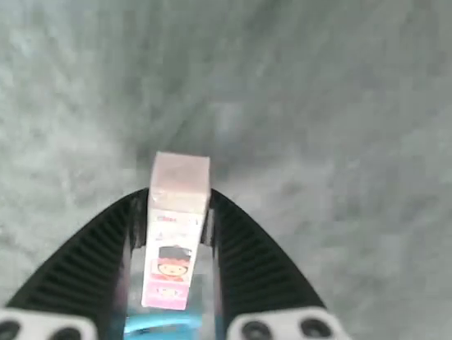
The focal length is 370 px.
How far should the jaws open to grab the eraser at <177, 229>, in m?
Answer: 0.017
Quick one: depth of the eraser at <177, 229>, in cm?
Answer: 11.3
